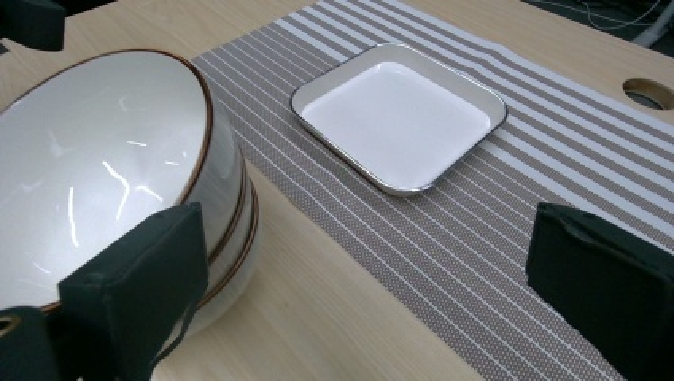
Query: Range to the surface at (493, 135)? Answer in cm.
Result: Close to 30.5 cm.
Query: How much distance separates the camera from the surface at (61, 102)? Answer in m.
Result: The depth is 0.168 m.
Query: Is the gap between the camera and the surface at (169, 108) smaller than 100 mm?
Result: No
